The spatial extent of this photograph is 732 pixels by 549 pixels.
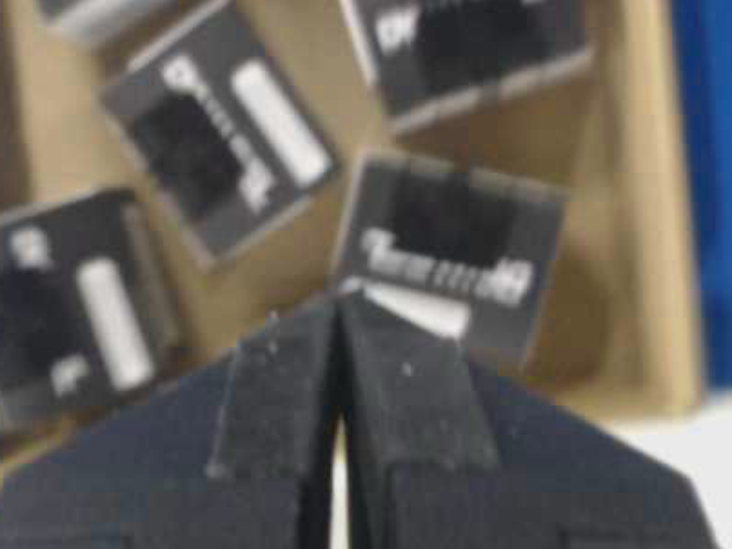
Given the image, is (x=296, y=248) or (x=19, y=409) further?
(x=296, y=248)

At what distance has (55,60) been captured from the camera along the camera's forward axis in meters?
0.374

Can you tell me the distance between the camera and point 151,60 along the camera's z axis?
12.77 inches

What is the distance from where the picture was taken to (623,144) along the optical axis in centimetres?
35.9

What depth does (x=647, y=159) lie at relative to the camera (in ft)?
1.079

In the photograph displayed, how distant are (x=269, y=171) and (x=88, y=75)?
86 millimetres

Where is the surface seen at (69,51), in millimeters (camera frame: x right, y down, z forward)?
(-94, -71, 373)

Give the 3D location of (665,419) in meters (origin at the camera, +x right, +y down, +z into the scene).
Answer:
(0.079, 0.038, 0.319)

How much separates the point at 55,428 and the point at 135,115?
108mm

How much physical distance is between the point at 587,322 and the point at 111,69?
0.171 m

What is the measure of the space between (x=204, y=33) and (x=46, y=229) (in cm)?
7.0

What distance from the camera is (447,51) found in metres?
0.324

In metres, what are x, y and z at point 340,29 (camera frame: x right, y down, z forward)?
(-0.008, -0.077, 0.375)

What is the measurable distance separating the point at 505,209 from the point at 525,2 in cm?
5.6

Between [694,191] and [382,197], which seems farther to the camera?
[694,191]

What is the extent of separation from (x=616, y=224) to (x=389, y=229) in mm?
87

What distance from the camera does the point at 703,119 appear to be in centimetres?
37.7

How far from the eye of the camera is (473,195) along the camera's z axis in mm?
327

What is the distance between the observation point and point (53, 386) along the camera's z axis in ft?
1.082

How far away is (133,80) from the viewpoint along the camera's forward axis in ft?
1.066
